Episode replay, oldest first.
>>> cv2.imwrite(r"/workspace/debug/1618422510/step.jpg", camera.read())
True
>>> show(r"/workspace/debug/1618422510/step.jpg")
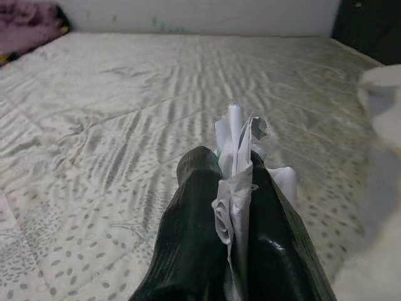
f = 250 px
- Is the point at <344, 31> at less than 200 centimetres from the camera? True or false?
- True.
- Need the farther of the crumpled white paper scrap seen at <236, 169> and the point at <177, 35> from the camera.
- The point at <177, 35>.
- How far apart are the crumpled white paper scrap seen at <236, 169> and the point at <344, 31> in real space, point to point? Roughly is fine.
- Around 128 centimetres.
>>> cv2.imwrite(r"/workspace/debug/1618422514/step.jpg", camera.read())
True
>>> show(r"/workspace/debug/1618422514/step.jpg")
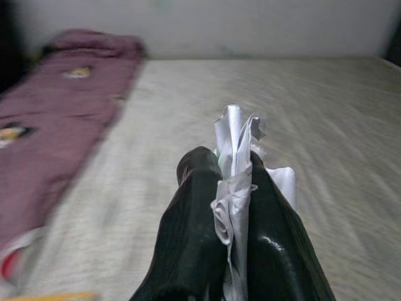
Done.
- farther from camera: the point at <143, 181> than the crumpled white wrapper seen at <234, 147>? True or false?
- True.
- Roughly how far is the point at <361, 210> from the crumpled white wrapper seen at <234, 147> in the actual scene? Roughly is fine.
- Around 57 centimetres.
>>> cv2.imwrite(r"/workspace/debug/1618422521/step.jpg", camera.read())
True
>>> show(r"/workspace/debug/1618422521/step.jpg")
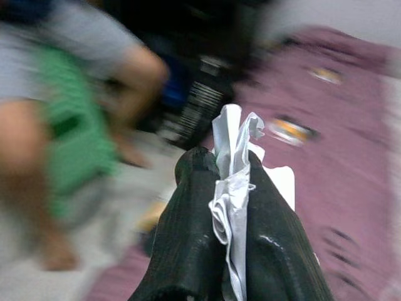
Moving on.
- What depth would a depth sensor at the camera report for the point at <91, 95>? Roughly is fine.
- Around 89 centimetres.
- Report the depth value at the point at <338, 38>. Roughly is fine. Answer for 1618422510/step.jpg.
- Around 112 centimetres.
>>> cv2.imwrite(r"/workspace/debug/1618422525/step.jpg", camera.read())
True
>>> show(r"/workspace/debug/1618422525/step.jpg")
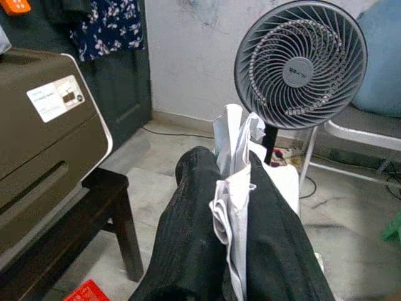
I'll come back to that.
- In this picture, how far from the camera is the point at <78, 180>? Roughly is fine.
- Around 44 centimetres.
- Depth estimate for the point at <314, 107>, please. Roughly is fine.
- Around 54 centimetres.
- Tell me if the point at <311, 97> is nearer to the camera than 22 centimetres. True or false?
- False.
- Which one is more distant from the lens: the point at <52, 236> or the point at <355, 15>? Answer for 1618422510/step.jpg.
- The point at <355, 15>.
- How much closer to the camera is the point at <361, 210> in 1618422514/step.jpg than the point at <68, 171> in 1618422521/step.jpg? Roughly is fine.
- 37 centimetres.
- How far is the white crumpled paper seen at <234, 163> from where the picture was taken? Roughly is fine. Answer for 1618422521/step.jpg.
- Around 8 centimetres.
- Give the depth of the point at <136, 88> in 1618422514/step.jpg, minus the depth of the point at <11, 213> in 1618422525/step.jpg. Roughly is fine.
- 66 centimetres.
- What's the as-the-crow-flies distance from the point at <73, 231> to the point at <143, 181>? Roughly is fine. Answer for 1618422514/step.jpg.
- Around 17 centimetres.
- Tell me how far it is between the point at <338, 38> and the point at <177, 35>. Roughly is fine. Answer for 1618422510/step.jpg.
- Around 71 centimetres.
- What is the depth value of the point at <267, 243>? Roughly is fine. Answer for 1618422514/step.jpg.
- Around 6 centimetres.
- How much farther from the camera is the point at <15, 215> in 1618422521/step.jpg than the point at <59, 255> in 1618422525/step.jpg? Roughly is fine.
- 50 centimetres.
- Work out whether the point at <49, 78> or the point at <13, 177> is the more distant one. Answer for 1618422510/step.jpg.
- The point at <49, 78>.
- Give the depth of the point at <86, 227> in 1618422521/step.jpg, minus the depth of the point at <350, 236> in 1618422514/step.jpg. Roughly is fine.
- 44 centimetres.
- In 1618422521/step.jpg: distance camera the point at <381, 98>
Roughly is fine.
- Around 86 centimetres.
